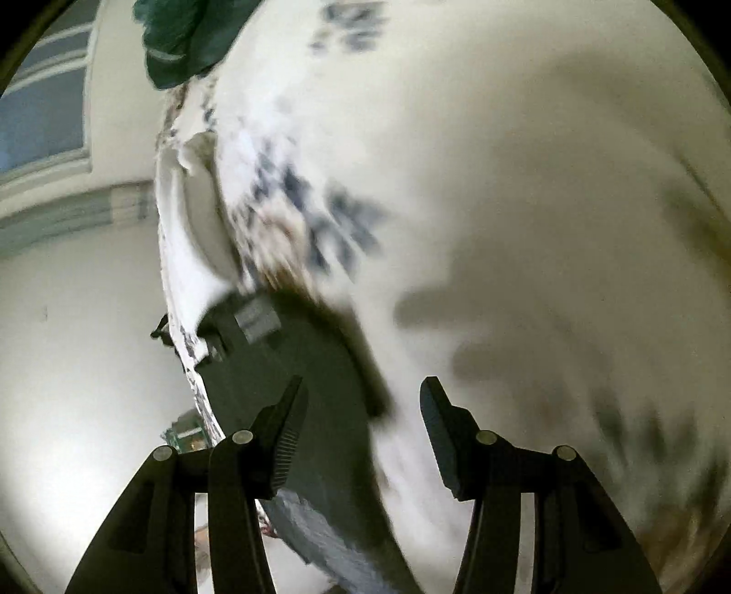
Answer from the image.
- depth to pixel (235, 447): 68mm
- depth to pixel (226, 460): 62mm
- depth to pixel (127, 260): 1592mm
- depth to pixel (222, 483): 53mm
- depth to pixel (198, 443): 1596mm
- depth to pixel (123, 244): 1557mm
